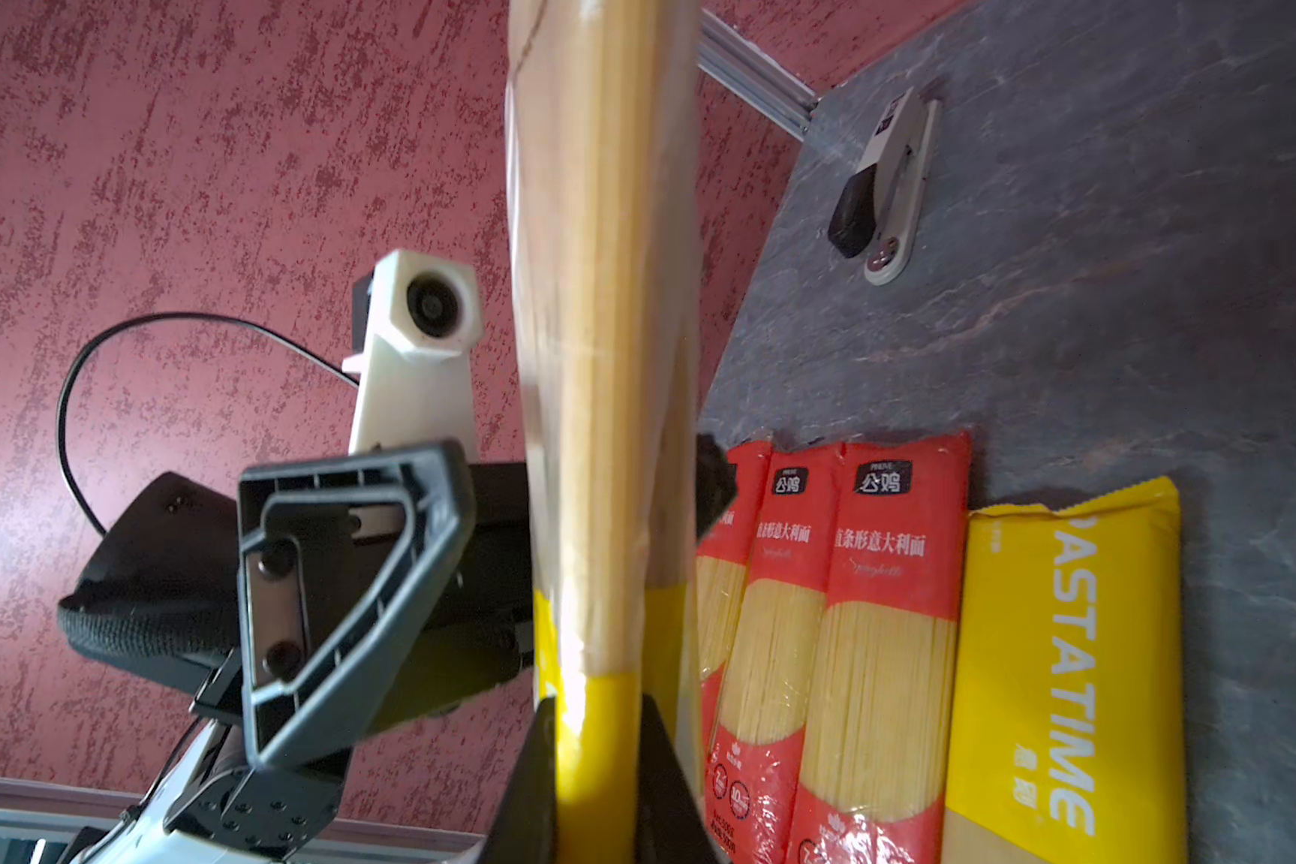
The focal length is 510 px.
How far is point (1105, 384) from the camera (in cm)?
26.3
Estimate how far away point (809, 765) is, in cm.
31.6
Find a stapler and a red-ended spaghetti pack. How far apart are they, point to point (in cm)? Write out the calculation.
Stapler: pixel (878, 208), depth ≈ 40.2 cm
Red-ended spaghetti pack: pixel (863, 852), depth ≈ 27.3 cm
Offset across the image ≈ 38.8 cm
Depth offset = 40.2 − 27.3 = 12.9 cm
Straight-line distance = √(offset across the image² + depth offset²) = √(38.8² + 12.9²) = 40.9 cm
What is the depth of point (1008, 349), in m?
0.314
